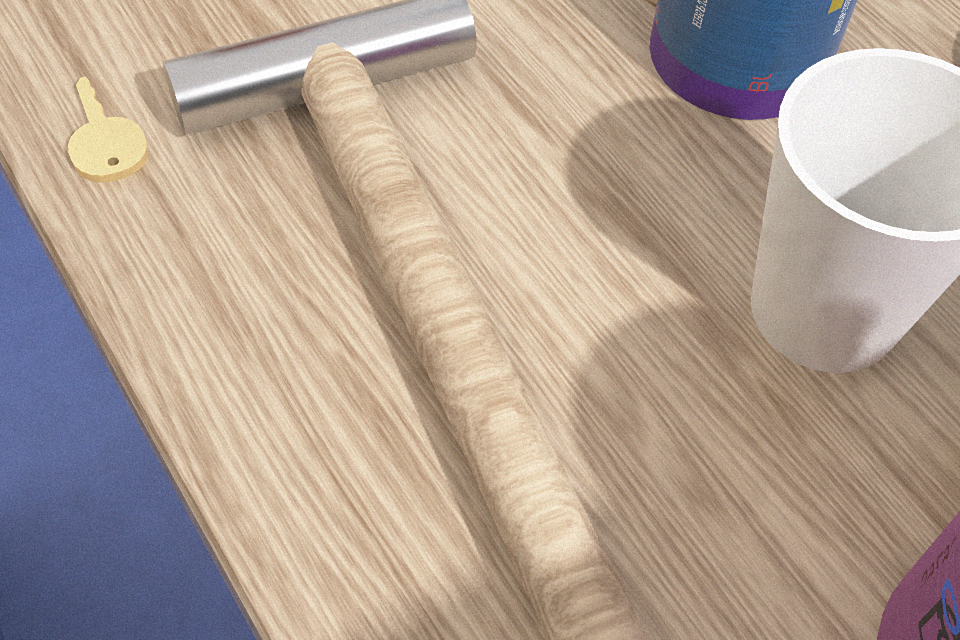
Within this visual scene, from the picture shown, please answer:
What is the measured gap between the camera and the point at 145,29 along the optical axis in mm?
472

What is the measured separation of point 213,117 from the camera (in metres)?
0.431

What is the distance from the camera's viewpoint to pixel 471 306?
0.378m

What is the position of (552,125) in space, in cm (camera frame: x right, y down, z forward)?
(2.7, -7.1, 45.2)

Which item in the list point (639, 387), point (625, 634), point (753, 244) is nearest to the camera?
point (625, 634)

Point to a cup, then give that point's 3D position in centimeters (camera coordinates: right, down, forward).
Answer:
(881,171), at (12.7, -4.7, 39.0)

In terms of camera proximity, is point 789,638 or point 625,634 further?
point 789,638

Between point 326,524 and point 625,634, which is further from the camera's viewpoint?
point 326,524

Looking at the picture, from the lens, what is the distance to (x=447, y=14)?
44.7 centimetres

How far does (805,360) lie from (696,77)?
11.7cm

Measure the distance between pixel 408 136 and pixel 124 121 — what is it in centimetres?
10.1

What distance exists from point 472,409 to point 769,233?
10.3 centimetres

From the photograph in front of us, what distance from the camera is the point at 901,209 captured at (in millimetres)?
394

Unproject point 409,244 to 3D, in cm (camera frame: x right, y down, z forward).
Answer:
(-2.2, -2.4, 38.9)

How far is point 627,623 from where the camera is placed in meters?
0.324

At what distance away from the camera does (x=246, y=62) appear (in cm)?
42.9

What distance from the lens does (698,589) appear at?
35.5 cm

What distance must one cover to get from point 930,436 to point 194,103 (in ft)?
0.875
